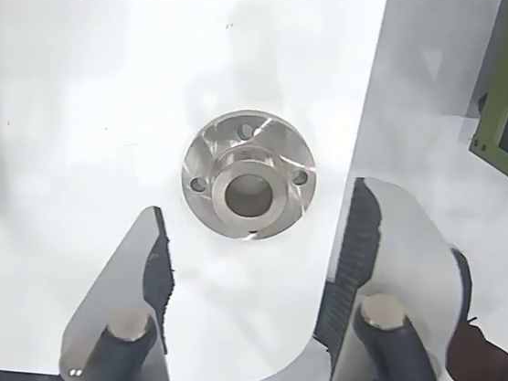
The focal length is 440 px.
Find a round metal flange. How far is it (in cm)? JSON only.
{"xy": [250, 175], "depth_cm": 17.2}
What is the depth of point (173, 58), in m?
0.168
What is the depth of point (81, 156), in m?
0.185
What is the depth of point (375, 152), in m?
0.810
